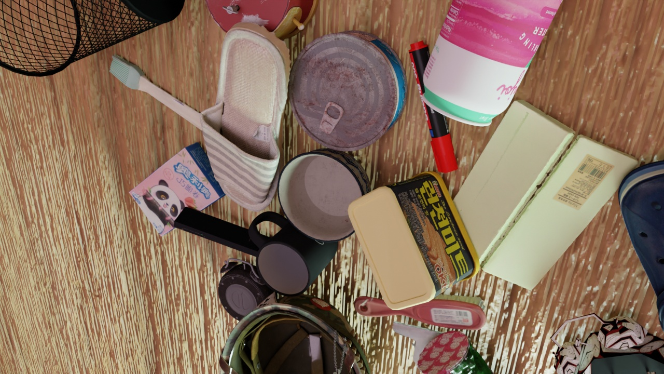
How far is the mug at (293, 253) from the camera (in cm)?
63.1
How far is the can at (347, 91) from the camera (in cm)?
54.4
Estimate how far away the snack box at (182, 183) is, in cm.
71.7
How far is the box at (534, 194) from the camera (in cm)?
51.0
